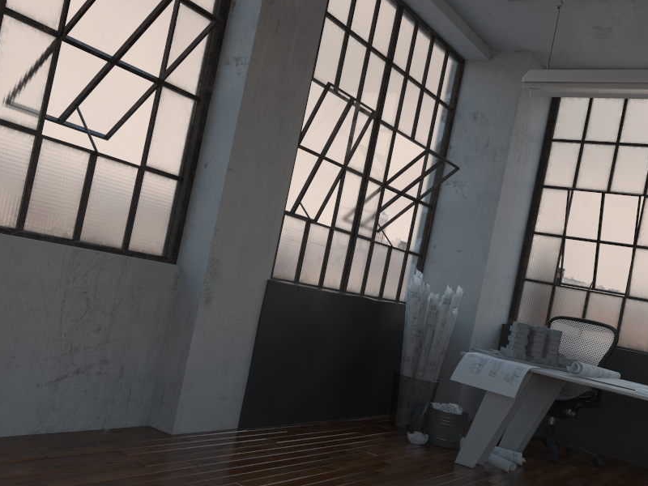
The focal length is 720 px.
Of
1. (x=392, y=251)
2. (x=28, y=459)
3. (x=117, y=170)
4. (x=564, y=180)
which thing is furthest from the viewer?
(x=564, y=180)

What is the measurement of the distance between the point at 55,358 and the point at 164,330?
2.22 ft

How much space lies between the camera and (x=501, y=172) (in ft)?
20.4

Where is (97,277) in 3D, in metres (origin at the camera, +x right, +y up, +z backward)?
(-1.10, -0.17, -3.45)

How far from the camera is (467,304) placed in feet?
20.4

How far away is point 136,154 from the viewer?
1768cm

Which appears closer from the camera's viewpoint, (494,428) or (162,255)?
(162,255)

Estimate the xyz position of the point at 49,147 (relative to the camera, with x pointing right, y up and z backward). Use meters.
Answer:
(-1.24, 0.43, -3.23)

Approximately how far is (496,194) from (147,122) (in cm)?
1326

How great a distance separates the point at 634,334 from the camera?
20.5 feet

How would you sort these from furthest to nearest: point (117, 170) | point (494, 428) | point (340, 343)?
point (340, 343) → point (494, 428) → point (117, 170)

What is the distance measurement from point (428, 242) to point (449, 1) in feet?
6.75

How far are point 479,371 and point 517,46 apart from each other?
10.4 ft

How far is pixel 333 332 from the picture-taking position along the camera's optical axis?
16.2 ft

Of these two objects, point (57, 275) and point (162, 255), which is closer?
point (57, 275)

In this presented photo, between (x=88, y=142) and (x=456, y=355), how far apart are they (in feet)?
41.5

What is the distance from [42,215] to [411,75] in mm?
3503

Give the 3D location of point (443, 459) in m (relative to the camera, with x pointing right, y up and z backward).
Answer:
(0.76, -1.38, -4.57)

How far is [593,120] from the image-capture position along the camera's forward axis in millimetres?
6728

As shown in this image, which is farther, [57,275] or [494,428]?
[494,428]

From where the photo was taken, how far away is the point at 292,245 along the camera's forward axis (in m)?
4.86

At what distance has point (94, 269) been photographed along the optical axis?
3433 mm

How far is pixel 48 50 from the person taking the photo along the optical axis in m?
3.16
